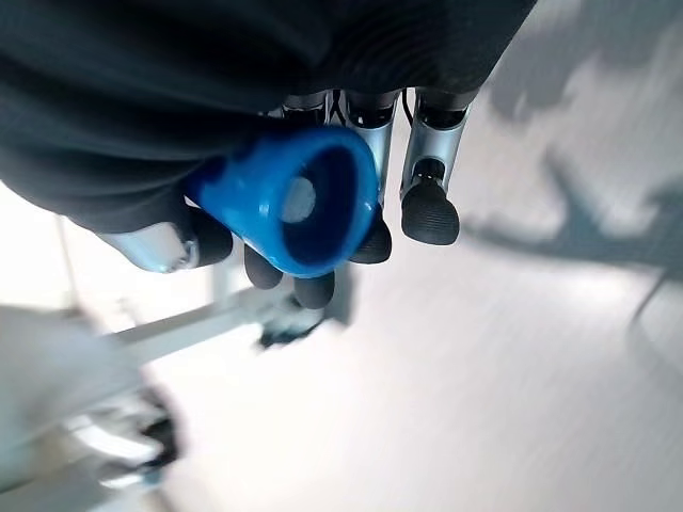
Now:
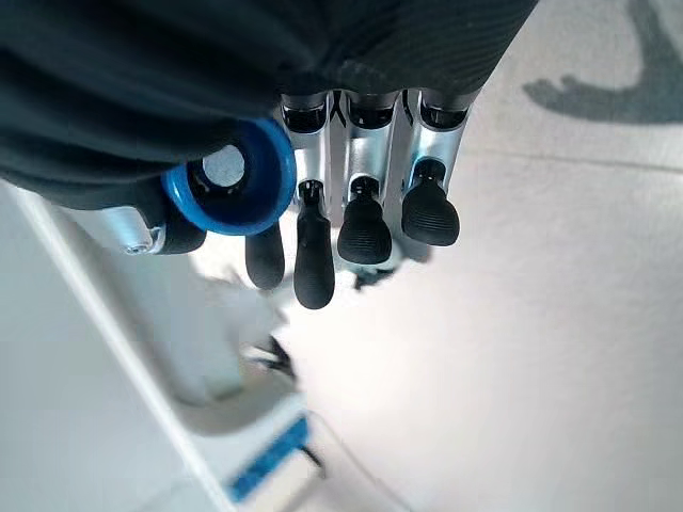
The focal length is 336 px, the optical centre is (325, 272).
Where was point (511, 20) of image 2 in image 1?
on the gripper
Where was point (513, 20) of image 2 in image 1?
on the gripper
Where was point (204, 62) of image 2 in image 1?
on the gripper
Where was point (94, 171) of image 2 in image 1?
on the gripper
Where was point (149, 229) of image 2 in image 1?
on the gripper
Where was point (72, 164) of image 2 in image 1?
on the gripper
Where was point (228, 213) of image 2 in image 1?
on the gripper
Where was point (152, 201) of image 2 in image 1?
on the gripper
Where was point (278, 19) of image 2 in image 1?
on the gripper
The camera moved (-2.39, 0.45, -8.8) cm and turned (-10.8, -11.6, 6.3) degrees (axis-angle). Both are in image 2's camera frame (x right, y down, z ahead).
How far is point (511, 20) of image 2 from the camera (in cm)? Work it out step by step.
Match in image 1: it moves with the camera, so can't triangulate
Estimated depth ≈ 6.9 cm
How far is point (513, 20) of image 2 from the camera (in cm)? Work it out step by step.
Match in image 1: it moves with the camera, so can't triangulate
Estimated depth ≈ 6.9 cm
